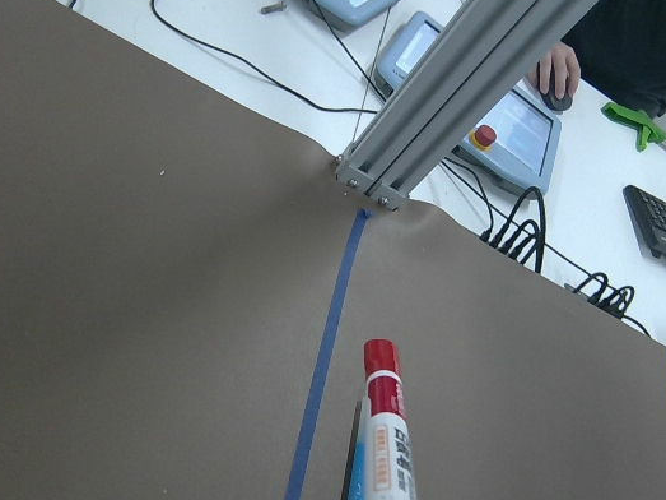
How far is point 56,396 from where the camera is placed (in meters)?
0.339

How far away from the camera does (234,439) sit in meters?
0.374

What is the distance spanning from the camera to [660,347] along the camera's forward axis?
0.654m

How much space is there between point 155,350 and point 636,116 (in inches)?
44.91

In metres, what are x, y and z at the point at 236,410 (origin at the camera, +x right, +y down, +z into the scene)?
(-0.063, 0.104, 0.384)

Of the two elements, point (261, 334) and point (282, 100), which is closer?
point (261, 334)

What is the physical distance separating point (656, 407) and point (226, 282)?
1.524 ft

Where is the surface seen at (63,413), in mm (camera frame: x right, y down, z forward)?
(-152, 92, 336)

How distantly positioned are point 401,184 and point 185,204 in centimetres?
18.8

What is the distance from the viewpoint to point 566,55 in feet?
3.447

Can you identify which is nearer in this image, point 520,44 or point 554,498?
point 520,44

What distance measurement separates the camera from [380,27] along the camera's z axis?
91.6 cm

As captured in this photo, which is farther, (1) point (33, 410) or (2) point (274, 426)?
(2) point (274, 426)

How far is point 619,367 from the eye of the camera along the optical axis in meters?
0.600

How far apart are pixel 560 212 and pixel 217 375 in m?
0.681

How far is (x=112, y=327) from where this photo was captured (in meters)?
0.375

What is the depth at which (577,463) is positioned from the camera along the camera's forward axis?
1.650ft

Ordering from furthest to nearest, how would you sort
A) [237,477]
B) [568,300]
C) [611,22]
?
[611,22] > [568,300] > [237,477]

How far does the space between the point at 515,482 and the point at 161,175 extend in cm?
36.4

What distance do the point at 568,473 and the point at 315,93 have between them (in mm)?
524

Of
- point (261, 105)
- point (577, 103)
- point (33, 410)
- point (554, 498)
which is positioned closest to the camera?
point (33, 410)

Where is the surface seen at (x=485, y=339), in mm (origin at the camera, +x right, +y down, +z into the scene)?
(138, 81, 527)

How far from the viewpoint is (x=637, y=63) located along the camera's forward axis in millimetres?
1259
